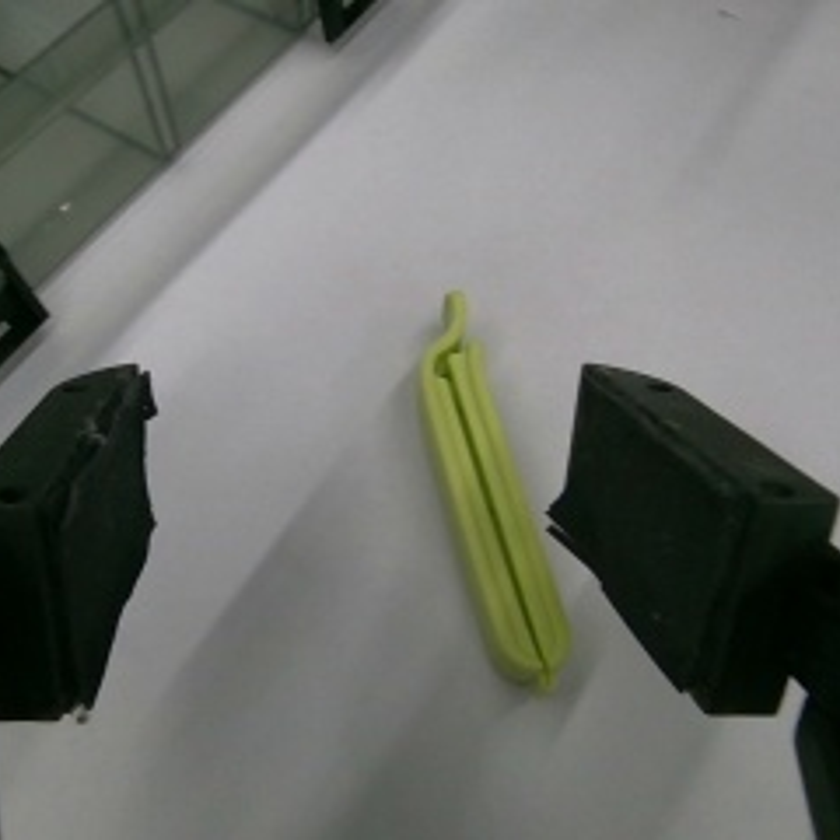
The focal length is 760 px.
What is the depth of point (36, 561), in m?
0.068
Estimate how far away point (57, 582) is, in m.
0.070
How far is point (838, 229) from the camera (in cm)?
14.8
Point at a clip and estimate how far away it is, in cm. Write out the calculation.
Location: (495, 526)
Edge pixels: (436, 339), (545, 689)
Size in the image = √((545 - 436)² + (689 - 339)²) = 367 px
Real size ≈ 5.8 cm
Distance from the camera = focal length · real size / size in the image = 760 · 5.8 / 367 = 12.0 cm
